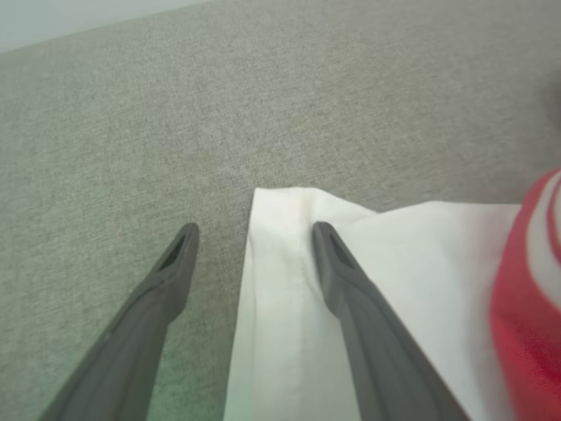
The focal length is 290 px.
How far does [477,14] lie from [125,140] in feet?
0.795

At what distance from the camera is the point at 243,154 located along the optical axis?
0.410ft

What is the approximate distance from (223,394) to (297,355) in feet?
0.085

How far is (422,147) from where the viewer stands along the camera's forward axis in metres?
0.132

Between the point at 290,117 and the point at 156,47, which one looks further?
the point at 156,47

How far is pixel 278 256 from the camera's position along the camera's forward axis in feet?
0.336

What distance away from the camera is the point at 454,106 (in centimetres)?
14.8

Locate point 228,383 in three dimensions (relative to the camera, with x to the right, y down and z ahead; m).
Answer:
(-0.016, 0.054, 0.083)

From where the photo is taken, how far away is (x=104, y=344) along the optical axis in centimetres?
5.8

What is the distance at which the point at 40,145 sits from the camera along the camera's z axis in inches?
4.91

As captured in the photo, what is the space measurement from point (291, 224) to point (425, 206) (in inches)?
2.11

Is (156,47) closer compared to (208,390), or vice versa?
(208,390)

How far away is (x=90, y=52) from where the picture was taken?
168mm

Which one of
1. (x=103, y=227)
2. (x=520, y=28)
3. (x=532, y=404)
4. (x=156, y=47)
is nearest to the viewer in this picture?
(x=532, y=404)

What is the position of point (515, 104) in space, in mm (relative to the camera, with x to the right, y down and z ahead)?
(120, -54, 152)

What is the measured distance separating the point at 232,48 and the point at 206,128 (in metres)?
0.067

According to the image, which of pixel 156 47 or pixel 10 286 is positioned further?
pixel 156 47

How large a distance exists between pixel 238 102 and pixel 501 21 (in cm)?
19.2

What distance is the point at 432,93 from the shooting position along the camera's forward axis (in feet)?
0.497

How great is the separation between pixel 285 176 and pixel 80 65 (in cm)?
15.0

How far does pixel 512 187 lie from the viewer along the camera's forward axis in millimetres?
125

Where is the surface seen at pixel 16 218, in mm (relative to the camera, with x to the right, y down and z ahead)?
(-111, 3, 105)

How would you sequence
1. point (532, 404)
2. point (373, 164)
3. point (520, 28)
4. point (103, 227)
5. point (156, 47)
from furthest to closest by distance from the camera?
1. point (520, 28)
2. point (156, 47)
3. point (373, 164)
4. point (103, 227)
5. point (532, 404)
